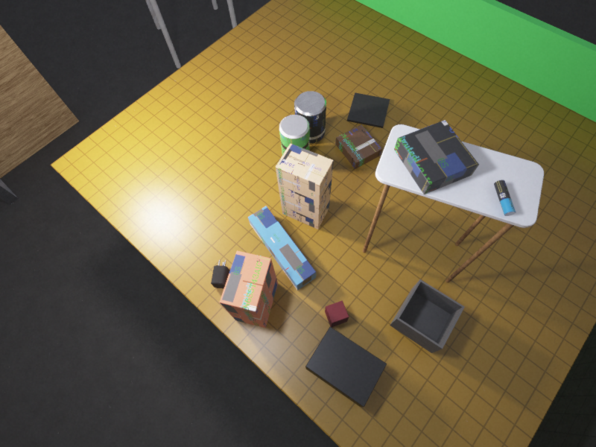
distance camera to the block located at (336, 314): 72 cm
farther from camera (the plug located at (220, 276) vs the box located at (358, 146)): The box
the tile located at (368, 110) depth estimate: 98 cm
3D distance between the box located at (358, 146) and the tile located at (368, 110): 14 cm
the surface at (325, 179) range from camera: 70 cm
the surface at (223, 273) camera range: 77 cm
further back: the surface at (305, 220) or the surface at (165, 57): The surface at (165, 57)
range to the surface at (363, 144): 91 cm
